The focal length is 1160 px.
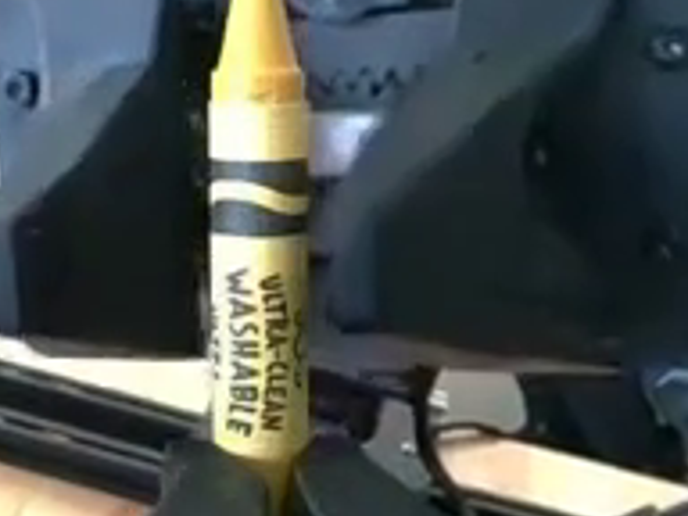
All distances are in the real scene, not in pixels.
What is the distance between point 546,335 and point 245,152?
0.050m

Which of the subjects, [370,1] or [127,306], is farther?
[370,1]

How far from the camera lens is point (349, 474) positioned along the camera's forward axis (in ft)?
0.310

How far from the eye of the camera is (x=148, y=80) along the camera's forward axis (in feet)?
0.496

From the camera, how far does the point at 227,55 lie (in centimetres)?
9.5

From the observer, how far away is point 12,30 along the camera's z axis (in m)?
0.164

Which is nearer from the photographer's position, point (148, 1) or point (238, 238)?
point (238, 238)

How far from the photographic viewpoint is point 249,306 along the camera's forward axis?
0.309 feet

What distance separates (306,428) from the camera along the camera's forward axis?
0.326 ft

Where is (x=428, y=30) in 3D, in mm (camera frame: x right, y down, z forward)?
(11, -33, 173)

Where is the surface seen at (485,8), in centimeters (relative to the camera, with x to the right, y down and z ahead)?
(1.6, -3.0, 14.3)

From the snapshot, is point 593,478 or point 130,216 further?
point 593,478

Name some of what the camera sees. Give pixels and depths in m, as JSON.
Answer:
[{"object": "yellow crayon", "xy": [252, 324], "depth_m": 0.094}]

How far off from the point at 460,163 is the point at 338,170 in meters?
0.061

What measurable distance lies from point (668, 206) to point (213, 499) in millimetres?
81

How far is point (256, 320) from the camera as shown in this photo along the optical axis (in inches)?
3.72

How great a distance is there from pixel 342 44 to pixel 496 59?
0.146ft

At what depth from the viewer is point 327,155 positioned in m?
0.172
